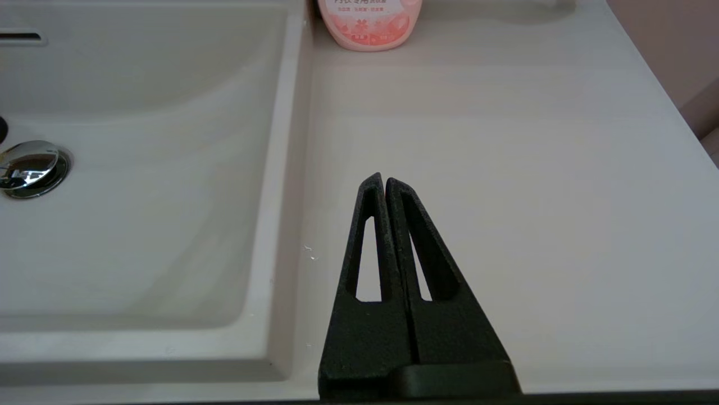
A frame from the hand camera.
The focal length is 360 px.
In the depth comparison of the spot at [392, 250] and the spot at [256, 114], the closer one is the spot at [392, 250].
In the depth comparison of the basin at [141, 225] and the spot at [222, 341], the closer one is the spot at [222, 341].
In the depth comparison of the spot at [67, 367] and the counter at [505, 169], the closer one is the spot at [67, 367].
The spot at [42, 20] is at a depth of 35.5 centimetres.
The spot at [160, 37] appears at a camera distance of 36.8 centimetres.
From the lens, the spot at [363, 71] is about 38.6 centimetres away.
